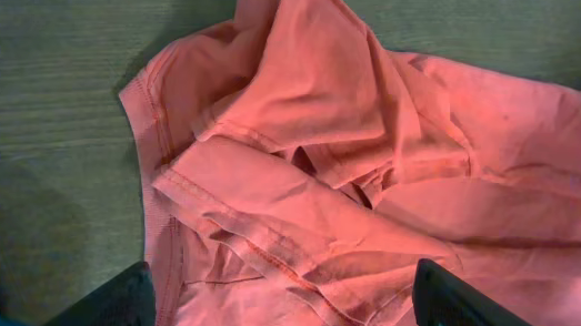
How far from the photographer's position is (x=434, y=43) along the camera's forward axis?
0.290 m

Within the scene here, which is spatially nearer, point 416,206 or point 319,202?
point 319,202

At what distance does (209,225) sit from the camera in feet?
0.724

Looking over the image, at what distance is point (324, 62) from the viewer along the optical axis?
23.0 cm

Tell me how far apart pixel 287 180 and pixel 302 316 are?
95 millimetres

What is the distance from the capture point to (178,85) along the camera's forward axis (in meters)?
0.227

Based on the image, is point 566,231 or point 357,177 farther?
point 566,231

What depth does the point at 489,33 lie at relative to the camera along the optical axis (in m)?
0.306

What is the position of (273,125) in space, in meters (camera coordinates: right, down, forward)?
(-0.011, -0.024, 0.229)

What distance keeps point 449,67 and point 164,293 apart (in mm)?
263

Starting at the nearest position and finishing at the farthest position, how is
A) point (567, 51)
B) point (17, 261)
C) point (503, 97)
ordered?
point (17, 261), point (503, 97), point (567, 51)

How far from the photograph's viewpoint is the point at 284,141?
0.231 m

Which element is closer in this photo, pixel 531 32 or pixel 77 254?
pixel 77 254

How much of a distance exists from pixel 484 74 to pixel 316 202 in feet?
0.603

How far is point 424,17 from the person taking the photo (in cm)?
28.9

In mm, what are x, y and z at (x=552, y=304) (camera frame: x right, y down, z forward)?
(222, 120, 307)

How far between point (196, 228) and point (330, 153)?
0.320 ft

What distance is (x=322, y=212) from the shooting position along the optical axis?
240 millimetres

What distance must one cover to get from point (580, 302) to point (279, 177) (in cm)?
29.5

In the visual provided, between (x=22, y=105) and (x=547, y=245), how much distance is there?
0.406m

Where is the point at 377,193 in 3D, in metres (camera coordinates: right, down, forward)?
(0.062, 0.022, 0.258)

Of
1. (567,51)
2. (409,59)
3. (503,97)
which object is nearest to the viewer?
(409,59)

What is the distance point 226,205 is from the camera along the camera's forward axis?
220mm
